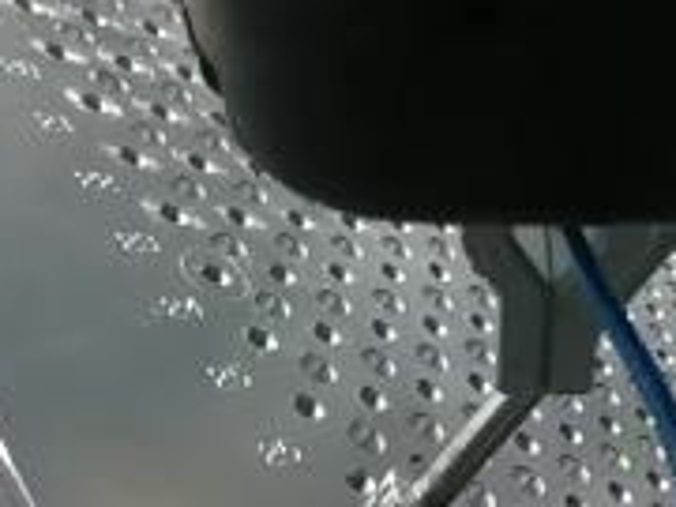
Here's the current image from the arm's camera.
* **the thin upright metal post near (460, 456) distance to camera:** 22 centimetres.
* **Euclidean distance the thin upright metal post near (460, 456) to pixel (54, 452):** 7 centimetres.
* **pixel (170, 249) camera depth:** 26 centimetres.
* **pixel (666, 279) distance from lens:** 41 centimetres.
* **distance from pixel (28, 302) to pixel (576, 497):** 13 centimetres.
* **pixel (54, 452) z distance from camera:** 19 centimetres.
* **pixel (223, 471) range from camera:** 21 centimetres.
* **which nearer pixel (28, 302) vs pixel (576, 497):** Pixel (28, 302).
